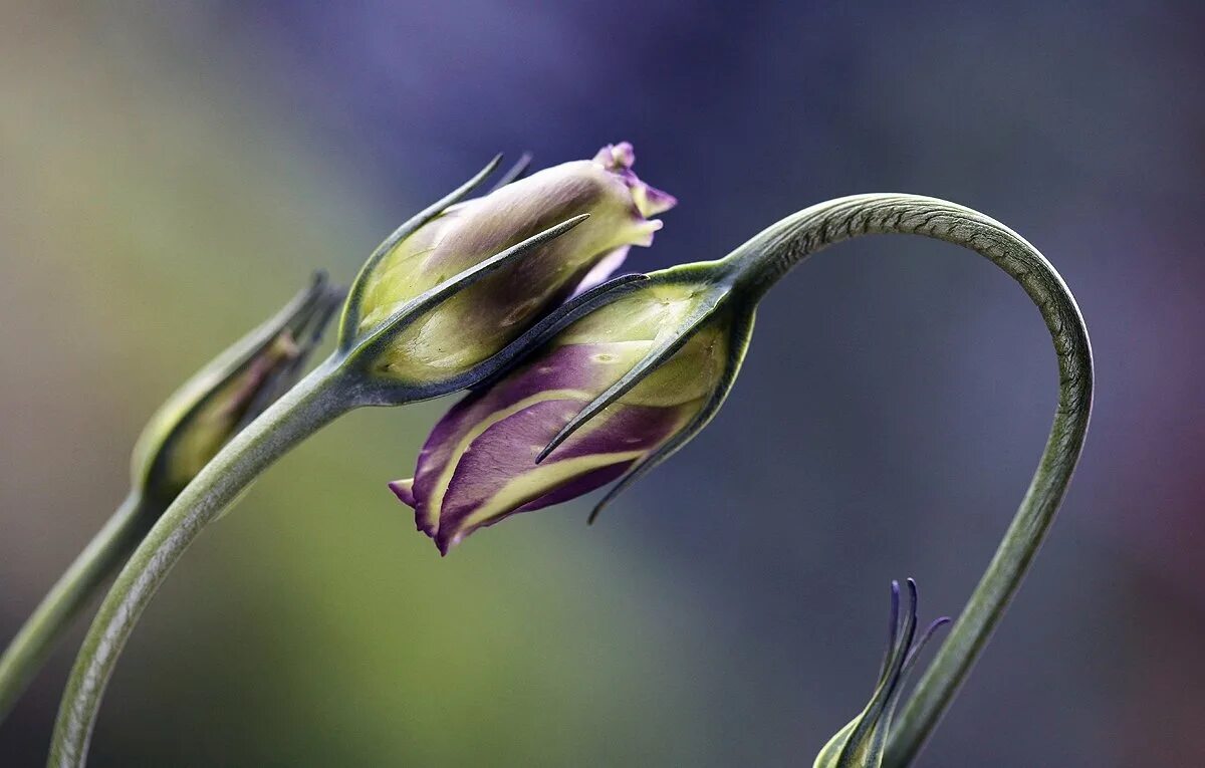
### So how far away from us is the surface at (481,496) in this picture?
Options: 3 inches | 5 inches
5 inches

### I want to know how far the drooping flower bud located at (582,409) is from the camera.
Options: 3 inches | 11 inches | 5 inches | 8 inches
5 inches

### how far away is the surface at (515,240) from the camera in this shot
Options: 5 inches | 8 inches
5 inches

### The surface at (647,327) — depth?
Options: 5 inches | 2 inches
5 inches

### What's the distance to the surface at (577,311) from the camera position?
Options: 11 inches | 5 inches
5 inches

